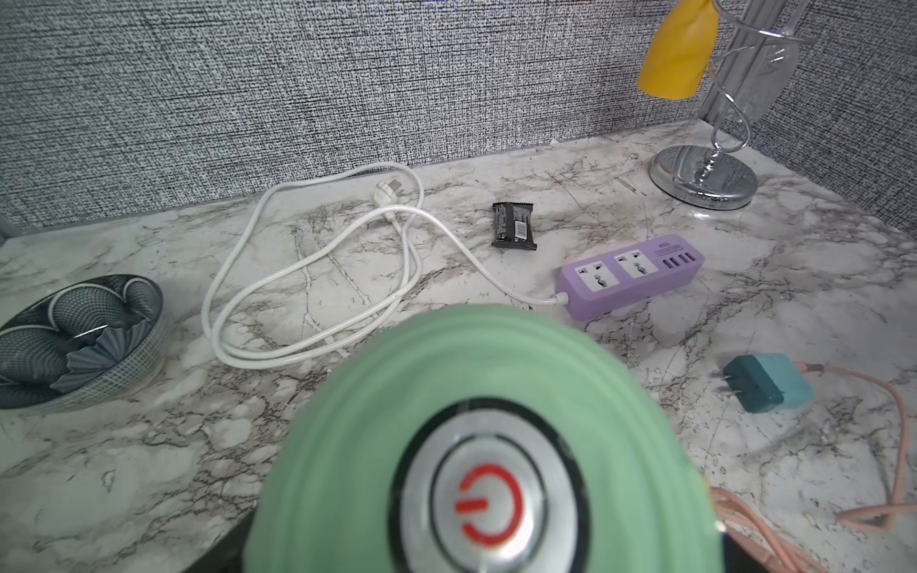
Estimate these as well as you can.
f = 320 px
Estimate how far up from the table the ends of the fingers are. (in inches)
Approx. 6.1 inches
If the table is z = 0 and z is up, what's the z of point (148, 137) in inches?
Approx. 2.7 inches
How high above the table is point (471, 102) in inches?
Approx. 2.5 inches
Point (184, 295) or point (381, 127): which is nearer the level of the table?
Point (184, 295)
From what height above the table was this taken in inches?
Approx. 10.3 inches
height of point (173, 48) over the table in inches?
Approx. 5.9 inches
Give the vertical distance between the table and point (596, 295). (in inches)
Approx. 1.1 inches
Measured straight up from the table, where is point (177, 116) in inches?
Approx. 3.4 inches
